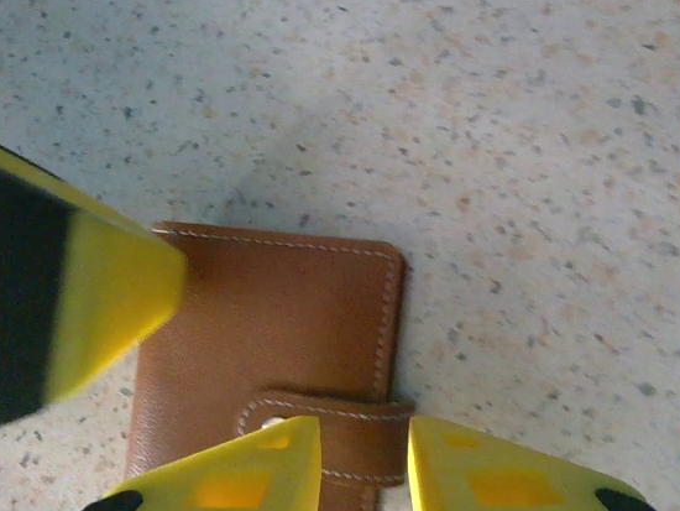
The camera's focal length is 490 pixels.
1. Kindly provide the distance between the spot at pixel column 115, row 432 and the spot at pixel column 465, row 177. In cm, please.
Around 13.8 centimetres.
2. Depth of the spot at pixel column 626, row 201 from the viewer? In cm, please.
Around 12.5 centimetres.
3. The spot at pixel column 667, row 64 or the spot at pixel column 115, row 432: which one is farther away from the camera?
The spot at pixel column 115, row 432.
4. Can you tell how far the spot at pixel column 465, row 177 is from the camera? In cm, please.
Around 13.6 centimetres.
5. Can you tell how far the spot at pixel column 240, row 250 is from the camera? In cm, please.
Around 13.5 centimetres.
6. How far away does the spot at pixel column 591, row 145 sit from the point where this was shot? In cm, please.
Around 12.8 centimetres.
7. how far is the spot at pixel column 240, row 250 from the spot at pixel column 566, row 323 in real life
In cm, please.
Around 9.1 centimetres.
